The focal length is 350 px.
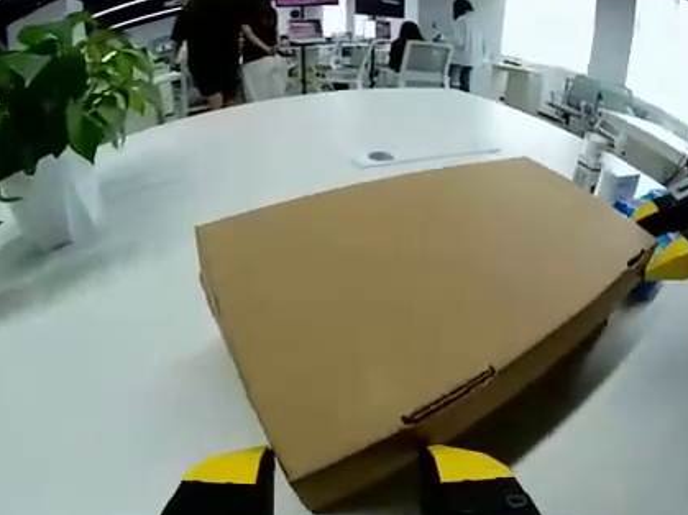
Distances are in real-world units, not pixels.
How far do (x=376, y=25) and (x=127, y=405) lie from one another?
4.205m

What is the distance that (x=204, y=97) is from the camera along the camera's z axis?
2.400 meters

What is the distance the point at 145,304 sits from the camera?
27.2cm

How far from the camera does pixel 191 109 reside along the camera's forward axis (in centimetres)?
261.4

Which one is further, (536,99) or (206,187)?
(536,99)

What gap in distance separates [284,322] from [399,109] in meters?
0.799

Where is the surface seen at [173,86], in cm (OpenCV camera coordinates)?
(-158.1, -164.8, 269.1)

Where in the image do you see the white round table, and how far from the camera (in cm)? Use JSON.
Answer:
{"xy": [59, 399], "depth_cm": 18.8}

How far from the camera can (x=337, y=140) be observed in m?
0.592

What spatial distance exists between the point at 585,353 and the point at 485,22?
6.260 metres

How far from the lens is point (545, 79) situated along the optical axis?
157.86 inches

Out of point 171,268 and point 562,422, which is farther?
point 171,268

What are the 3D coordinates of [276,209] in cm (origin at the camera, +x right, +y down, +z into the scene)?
(-3.9, -2.9, 20.0)

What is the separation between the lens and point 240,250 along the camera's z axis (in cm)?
17.2

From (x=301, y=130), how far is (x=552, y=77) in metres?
5.152

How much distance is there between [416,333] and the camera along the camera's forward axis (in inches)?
4.96

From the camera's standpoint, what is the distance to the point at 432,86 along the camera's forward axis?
2790 millimetres

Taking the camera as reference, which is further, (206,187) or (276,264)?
(206,187)
